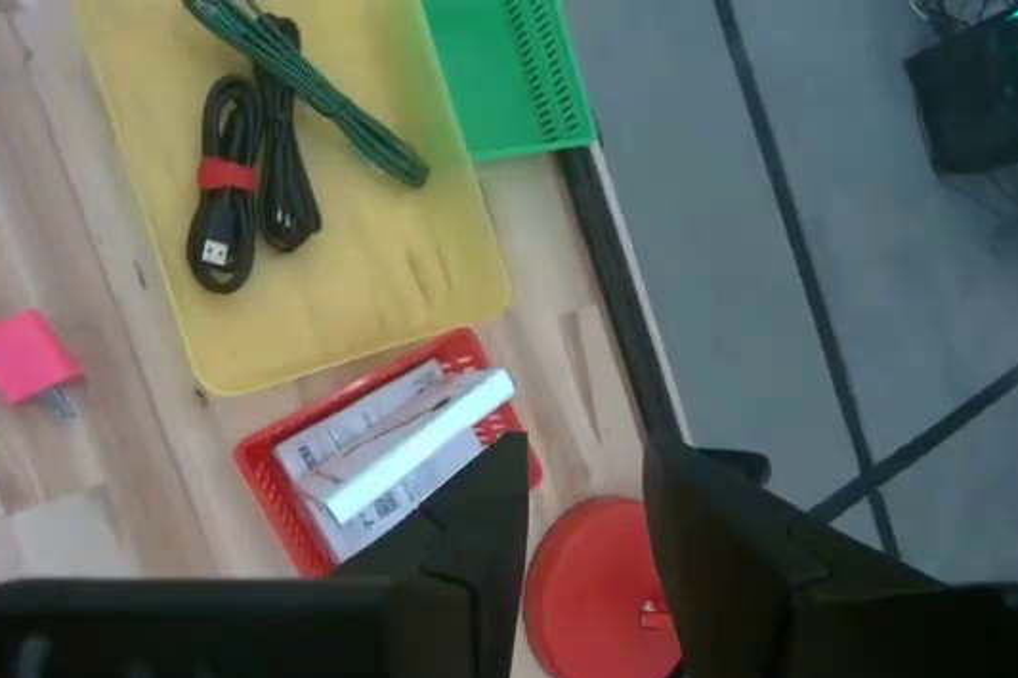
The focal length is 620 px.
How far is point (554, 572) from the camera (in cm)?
44.1
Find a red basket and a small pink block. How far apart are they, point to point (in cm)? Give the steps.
Red basket: at (457, 352), depth ≈ 40.4 cm
Small pink block: at (27, 363), depth ≈ 30.2 cm
Gap in the image plane ≈ 20.1 cm
Depth gap = 40.4 − 30.2 = 10.2 cm
Total distance = √(gap in the image plane² + depth gap²) = √(20.1² + 10.2²) = 22.5 cm
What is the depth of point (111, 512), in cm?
34.0
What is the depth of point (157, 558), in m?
0.348
